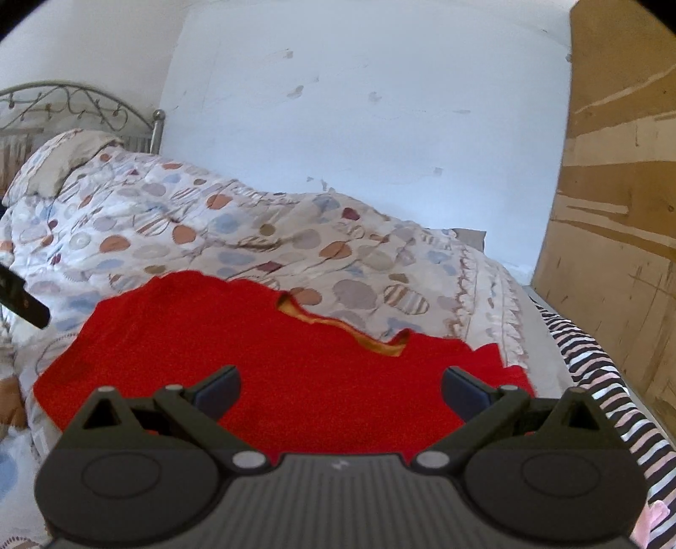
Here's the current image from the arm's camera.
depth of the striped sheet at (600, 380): 40.4 cm
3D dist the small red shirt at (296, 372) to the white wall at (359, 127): 141.9 cm
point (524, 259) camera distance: 137.5 cm
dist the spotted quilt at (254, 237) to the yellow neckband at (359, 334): 37.3 cm
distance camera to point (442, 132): 129.8 cm
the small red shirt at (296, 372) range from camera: 26.9 cm
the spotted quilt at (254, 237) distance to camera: 62.1 cm
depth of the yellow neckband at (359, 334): 35.1 cm
